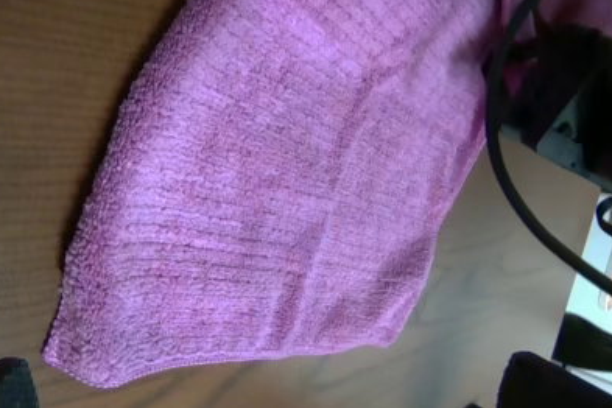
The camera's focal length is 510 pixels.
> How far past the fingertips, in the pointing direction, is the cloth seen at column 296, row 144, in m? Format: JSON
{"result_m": 0.162}
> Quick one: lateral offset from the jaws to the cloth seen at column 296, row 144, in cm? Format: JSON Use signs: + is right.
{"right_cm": 1.9}
